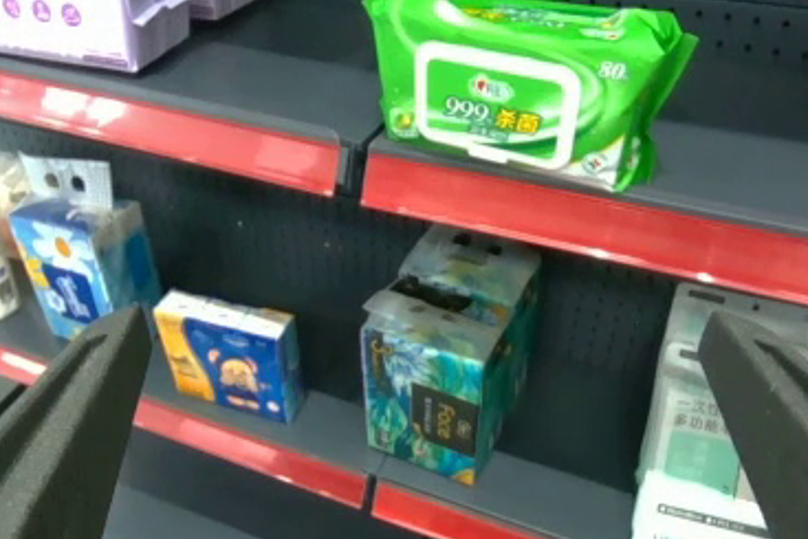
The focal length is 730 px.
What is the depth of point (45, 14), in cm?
60.1
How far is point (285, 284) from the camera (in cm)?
97.6
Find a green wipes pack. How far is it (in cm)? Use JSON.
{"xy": [527, 78], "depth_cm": 45.4}
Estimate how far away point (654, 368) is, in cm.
84.7
